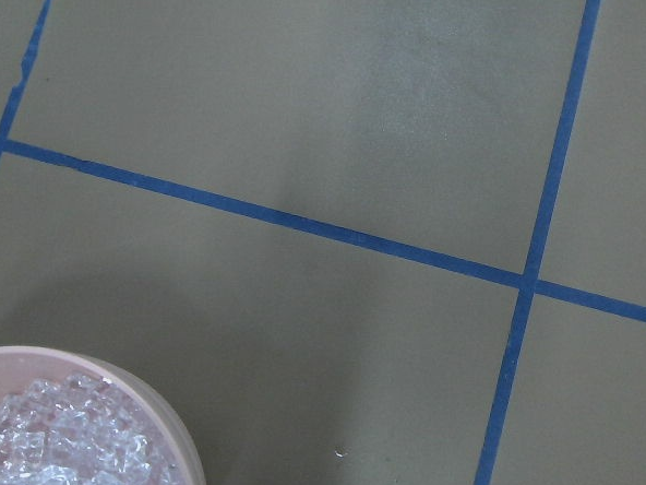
range to the spot at (188, 165) (millimetres):
373
line length the spot at (188, 165) to the spot at (69, 42) (millimetres):
140
depth reading for the spot at (228, 36) (millimetres):
383
the spot at (84, 263) depth value (millimetres):
369
the spot at (69, 42) z-depth (millimetres):
390
the spot at (326, 224) depth from viewpoint (millimetres):
362
the spot at (363, 241) ↔ the spot at (326, 224) distance (millimetres):
29
the spot at (579, 71) distance from viewpoint (millimetres):
365
